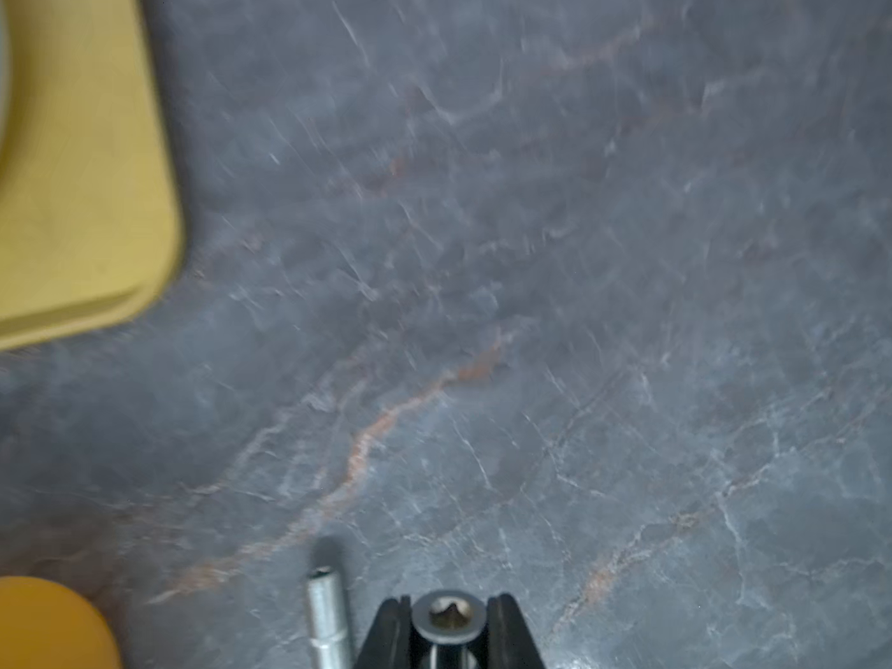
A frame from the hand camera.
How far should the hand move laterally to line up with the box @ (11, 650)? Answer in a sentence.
The lateral shift required before the jaws line up with the box @ (11, 650) is 13.2 centimetres left.
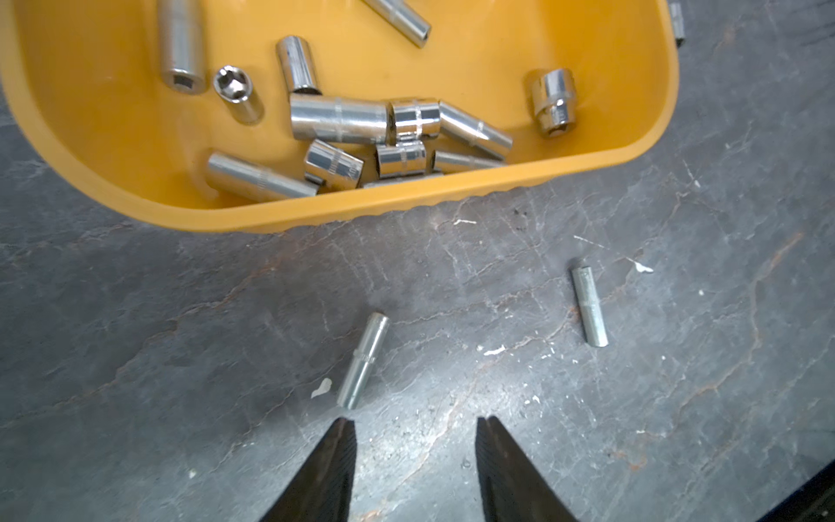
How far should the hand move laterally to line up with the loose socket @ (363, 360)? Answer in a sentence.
The lateral shift required before the jaws line up with the loose socket @ (363, 360) is 2.7 centimetres left.
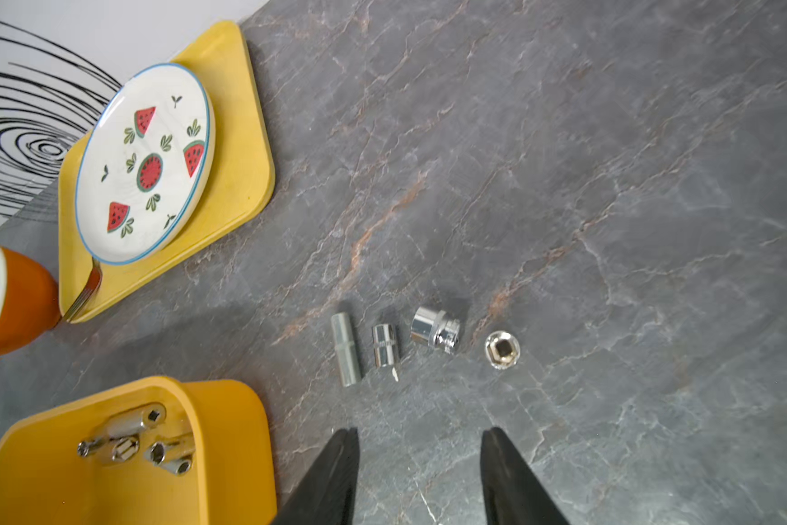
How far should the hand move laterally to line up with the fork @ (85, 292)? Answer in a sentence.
The lateral shift required before the jaws line up with the fork @ (85, 292) is 37.5 centimetres left.
